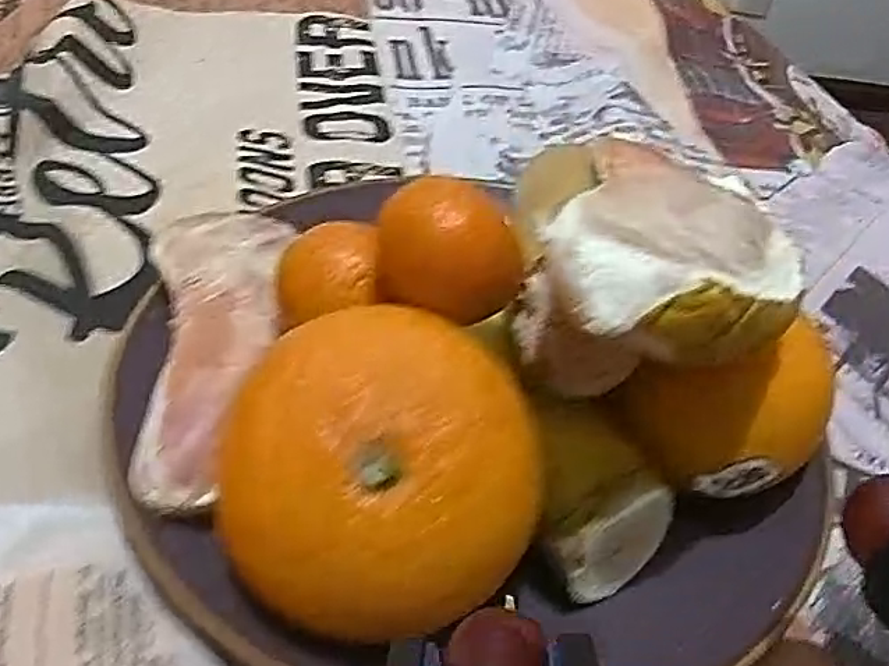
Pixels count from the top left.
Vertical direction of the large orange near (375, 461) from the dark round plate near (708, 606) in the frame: up
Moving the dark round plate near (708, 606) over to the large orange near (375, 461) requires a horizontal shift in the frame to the left.
